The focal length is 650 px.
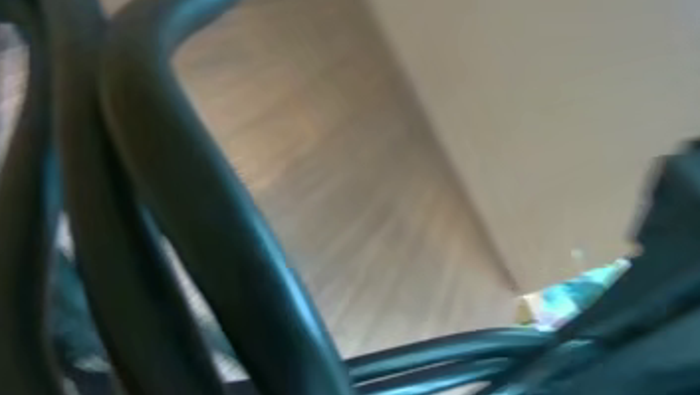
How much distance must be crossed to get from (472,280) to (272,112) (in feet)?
1.30

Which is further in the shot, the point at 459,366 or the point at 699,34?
the point at 699,34

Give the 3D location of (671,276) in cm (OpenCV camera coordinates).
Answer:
(8.5, 2.1, 16.1)

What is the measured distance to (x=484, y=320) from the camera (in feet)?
2.73

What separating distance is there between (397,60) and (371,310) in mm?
441

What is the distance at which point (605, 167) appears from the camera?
0.90 meters

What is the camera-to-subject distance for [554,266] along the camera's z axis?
973 mm

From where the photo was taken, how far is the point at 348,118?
71.3cm

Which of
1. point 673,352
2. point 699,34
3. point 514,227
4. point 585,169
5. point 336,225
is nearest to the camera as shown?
point 673,352

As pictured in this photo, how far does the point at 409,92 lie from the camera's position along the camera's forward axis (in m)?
0.91

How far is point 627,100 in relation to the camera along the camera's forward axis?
33.57 inches

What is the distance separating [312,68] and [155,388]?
2.073ft

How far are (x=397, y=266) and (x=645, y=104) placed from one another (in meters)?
0.44

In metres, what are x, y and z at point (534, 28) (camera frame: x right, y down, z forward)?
(0.248, -0.225, 0.858)

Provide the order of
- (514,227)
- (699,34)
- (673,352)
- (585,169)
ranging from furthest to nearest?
(514,227) > (585,169) > (699,34) > (673,352)

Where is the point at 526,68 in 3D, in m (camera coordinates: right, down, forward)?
(0.244, -0.177, 0.880)

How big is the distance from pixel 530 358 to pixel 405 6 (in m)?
0.80

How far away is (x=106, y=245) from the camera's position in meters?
0.08

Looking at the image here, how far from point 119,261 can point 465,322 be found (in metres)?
0.73

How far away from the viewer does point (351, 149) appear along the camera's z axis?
68.7 centimetres

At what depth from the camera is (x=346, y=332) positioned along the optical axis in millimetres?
546

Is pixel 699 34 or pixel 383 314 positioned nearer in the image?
pixel 383 314

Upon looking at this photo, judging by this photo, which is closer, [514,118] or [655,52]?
[655,52]
